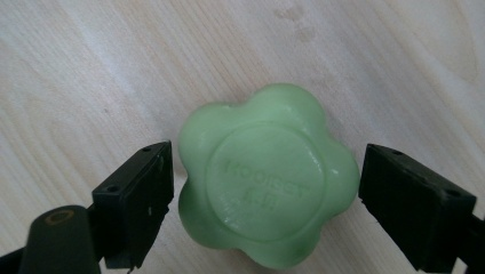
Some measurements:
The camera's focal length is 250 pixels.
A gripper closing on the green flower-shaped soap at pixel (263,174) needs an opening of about 6cm.
